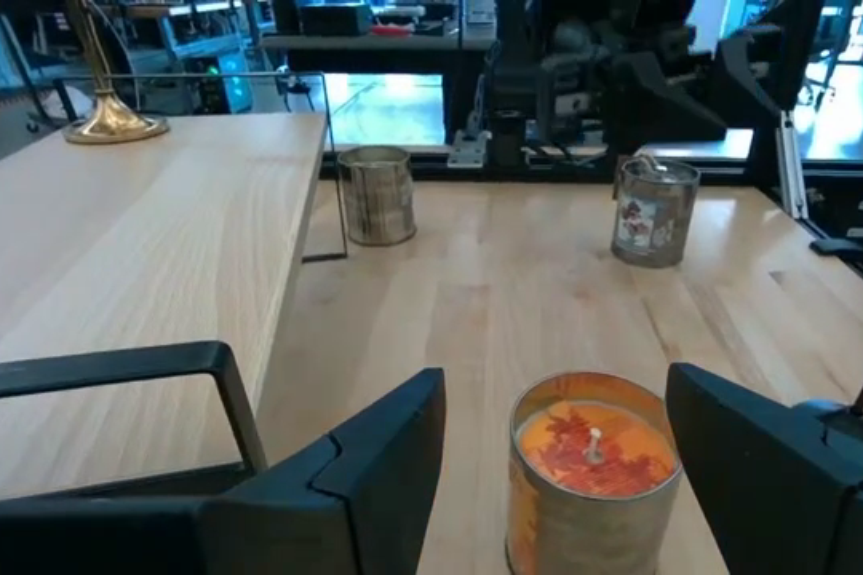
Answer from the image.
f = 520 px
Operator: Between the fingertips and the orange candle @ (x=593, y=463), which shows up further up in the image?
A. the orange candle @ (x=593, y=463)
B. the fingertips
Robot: B
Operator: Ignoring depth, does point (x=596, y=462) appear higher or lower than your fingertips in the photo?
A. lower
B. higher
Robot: A
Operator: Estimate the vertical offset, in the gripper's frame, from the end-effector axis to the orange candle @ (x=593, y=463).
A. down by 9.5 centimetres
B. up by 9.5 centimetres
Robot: A
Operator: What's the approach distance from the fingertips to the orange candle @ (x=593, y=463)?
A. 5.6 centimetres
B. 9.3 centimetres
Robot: B
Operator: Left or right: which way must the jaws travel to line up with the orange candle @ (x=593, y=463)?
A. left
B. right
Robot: B
